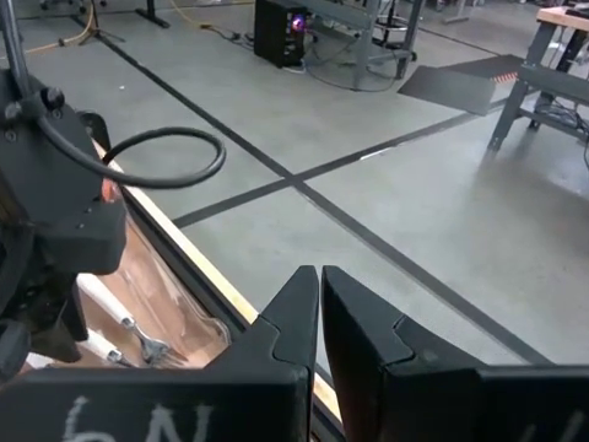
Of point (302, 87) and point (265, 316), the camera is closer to point (265, 316).
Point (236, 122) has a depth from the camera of 2.59 meters.
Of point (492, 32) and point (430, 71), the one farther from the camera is point (492, 32).
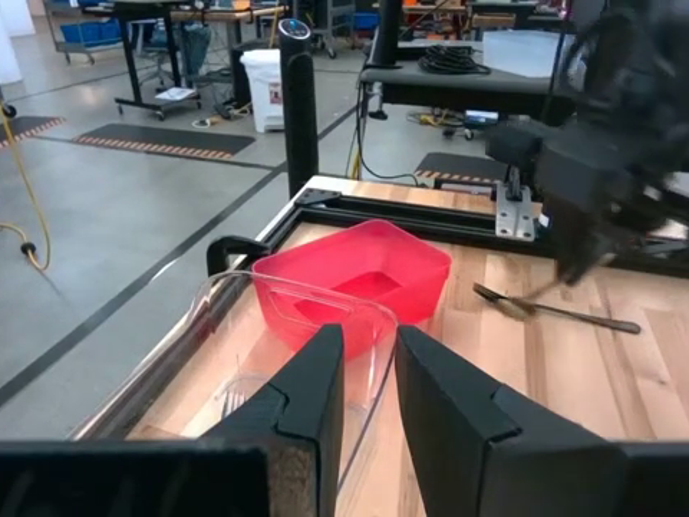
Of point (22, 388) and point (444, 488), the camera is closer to point (444, 488).
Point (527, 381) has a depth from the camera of 0.44 meters.
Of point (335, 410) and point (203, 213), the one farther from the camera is point (203, 213).
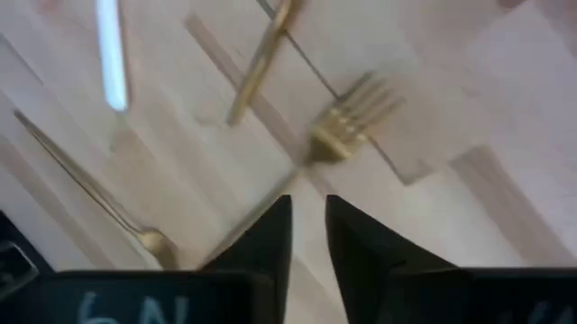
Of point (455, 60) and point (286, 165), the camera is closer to point (455, 60).
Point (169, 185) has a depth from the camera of 0.22 meters.
